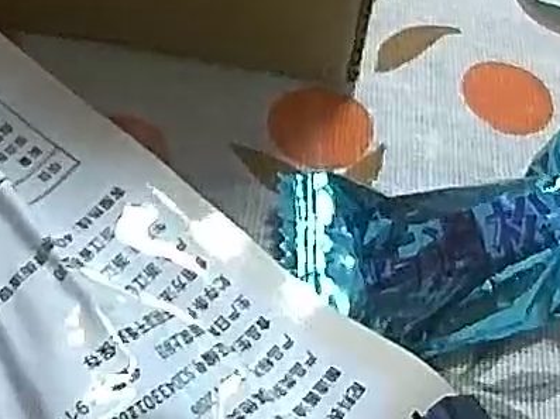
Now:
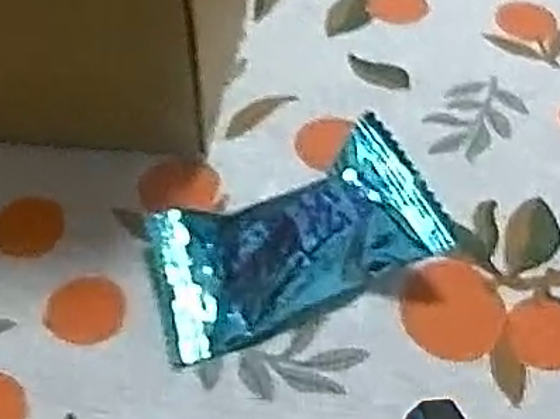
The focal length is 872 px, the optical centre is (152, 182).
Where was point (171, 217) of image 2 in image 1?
[315, 182]
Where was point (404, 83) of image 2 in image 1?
out of view
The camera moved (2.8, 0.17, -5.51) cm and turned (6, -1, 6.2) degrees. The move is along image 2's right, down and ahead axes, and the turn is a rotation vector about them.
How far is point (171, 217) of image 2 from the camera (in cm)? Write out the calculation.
Same point in image 1: (315, 182)
Lens distortion: small
With the camera's turn undone = (315, 182) rotated by (-6, 1, -6.2) degrees = (336, 255)
Parallax in x = 336 - 171 = 165 px
Pixels from centre = 336 - 152 = 184 px
Depth = (focal length · move right - pixels from centre · move ahead) / parallax = (872 · 2.8 - 184 · (-5.51)) / 165 = (2441.6 - (-1013.84)) / 165 = 3455.44 / 165 = 20.9 cm
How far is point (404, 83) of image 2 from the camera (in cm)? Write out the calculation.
Same point in image 1: out of view, so can't triangulate
Depth by eye ≈ 24.1 cm
